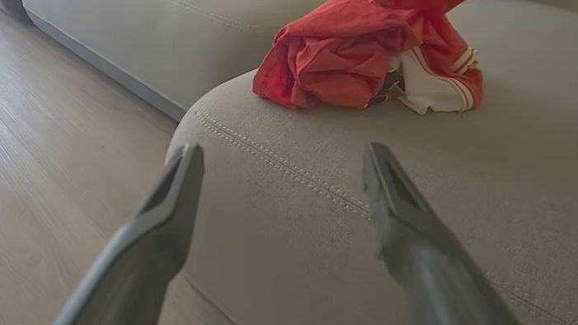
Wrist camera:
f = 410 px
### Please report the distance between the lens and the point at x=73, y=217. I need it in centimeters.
77.0 cm

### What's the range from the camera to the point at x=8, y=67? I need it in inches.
47.9 in

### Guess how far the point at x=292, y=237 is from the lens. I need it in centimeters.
38.9 cm

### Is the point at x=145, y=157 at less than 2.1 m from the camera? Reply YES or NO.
YES

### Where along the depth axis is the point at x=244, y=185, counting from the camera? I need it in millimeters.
417 mm

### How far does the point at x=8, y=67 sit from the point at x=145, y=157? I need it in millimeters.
679 mm

